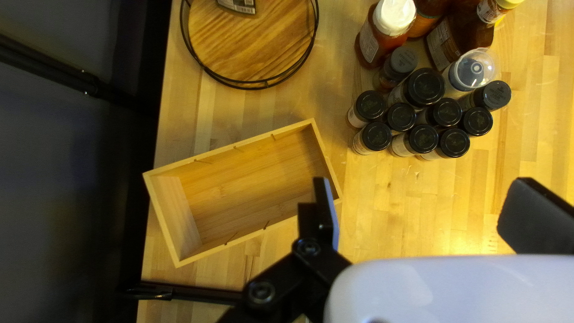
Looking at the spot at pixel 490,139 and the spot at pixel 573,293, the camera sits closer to the spot at pixel 573,293.
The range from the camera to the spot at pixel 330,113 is 580 millimeters.
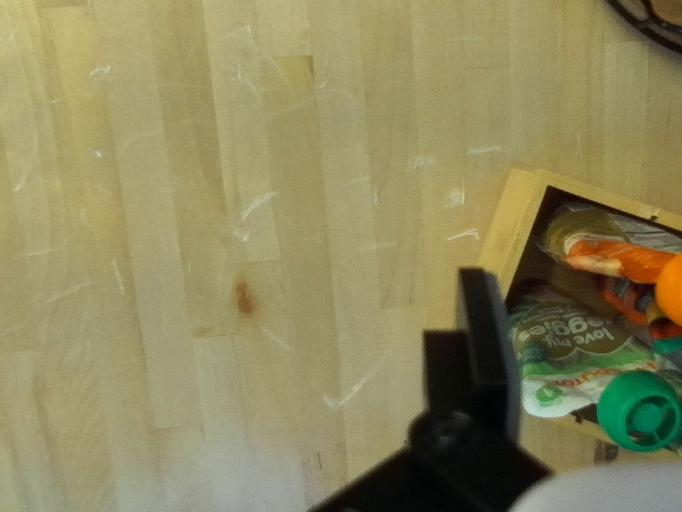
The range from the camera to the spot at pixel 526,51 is 424 millimeters.
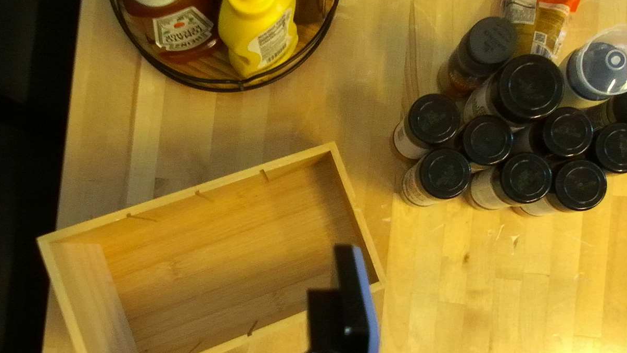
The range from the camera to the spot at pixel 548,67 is 471 millimeters.
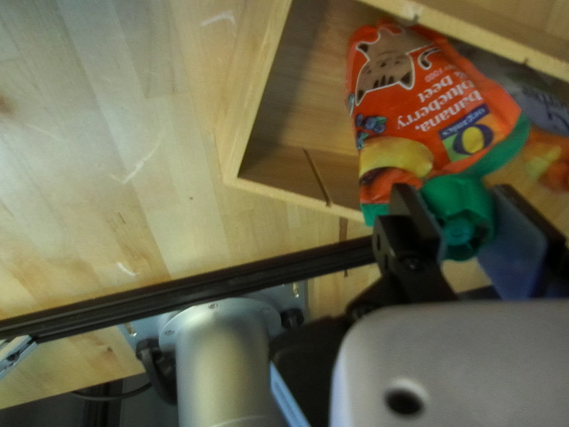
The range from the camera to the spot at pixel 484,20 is 226 millimeters.
